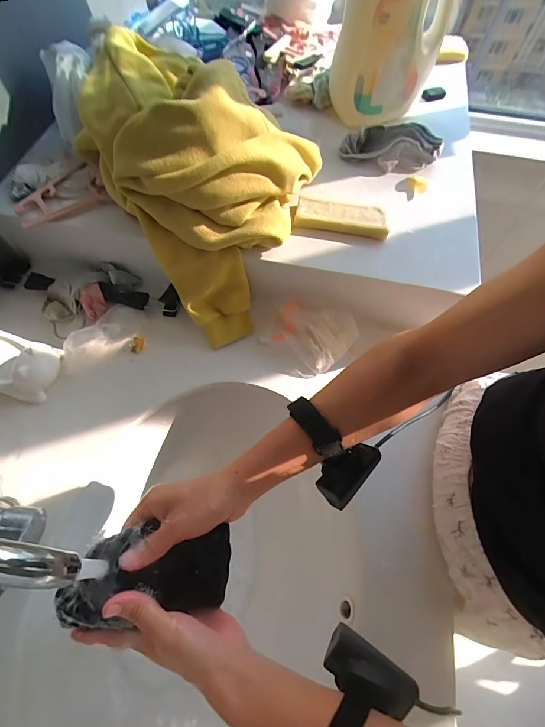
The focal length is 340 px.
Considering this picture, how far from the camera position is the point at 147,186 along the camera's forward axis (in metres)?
0.409

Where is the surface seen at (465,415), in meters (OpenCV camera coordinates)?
(0.228, 0.061, 0.405)

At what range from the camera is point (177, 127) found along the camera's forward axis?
0.378 meters

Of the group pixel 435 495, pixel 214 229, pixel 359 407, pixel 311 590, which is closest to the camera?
pixel 359 407

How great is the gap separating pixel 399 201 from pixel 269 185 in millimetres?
212

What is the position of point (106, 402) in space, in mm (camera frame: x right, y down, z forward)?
(-230, 53, 474)

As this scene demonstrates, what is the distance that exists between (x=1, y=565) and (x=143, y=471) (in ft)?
1.005

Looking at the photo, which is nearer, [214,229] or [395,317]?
[214,229]

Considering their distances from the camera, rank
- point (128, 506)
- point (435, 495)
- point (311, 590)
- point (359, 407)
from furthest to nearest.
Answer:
point (311, 590), point (128, 506), point (435, 495), point (359, 407)

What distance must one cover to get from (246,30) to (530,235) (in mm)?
1203

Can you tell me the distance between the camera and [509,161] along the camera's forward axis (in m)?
0.944

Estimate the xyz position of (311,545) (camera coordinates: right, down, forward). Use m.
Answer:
(0.072, 0.335, 0.632)

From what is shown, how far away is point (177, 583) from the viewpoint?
30.2cm

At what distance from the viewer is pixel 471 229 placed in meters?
0.502

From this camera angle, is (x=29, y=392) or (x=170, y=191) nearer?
(x=170, y=191)

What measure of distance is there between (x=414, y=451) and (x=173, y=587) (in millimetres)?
321

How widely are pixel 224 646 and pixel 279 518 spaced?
1.229 feet

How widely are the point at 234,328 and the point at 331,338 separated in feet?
0.470

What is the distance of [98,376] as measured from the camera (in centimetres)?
48.4

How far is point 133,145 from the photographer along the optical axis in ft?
1.286

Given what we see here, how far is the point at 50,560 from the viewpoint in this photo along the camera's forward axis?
21.8 cm

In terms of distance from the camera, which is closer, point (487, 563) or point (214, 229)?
point (487, 563)

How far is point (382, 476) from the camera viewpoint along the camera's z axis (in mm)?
460
